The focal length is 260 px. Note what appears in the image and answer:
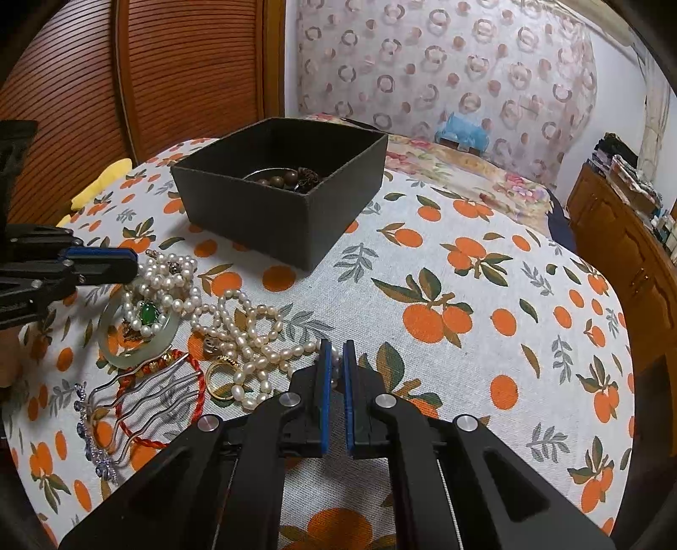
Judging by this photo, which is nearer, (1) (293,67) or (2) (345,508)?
(2) (345,508)

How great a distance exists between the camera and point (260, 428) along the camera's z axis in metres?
0.065

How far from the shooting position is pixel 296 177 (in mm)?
214

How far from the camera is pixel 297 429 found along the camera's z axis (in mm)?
70

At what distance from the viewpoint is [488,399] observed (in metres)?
0.114

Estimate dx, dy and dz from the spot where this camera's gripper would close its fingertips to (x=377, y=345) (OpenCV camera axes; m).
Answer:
(0.020, -0.005, 0.006)

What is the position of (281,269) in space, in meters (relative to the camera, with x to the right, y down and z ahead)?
(-0.037, -0.010, 0.167)

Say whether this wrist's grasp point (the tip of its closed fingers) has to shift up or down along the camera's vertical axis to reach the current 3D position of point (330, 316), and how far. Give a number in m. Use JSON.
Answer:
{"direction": "up", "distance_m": 0.019}

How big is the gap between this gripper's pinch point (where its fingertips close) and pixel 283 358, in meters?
0.029

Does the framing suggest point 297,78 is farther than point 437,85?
Yes

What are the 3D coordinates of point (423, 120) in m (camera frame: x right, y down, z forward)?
(0.653, -1.247, 1.611)

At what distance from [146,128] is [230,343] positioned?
96.5cm

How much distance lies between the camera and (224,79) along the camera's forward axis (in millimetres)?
786

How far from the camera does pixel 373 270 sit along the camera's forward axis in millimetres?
169

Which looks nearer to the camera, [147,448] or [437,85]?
[147,448]

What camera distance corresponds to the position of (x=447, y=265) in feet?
0.575

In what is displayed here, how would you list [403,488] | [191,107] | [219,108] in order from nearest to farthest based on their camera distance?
[403,488] < [191,107] < [219,108]

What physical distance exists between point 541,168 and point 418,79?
1119 millimetres

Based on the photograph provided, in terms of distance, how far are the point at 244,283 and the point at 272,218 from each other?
0.046 meters

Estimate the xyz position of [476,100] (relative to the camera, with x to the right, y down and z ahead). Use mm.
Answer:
(992, -1320, 1317)

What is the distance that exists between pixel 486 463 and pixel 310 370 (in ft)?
0.239

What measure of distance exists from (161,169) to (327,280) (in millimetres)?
324

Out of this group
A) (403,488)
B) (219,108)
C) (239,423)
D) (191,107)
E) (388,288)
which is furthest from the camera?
(219,108)

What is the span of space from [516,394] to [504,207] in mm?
964

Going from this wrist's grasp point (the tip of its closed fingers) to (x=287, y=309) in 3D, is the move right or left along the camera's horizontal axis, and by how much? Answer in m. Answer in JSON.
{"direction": "left", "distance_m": 0.030}

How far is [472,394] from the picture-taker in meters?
0.116

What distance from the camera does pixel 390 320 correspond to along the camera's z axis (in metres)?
0.145
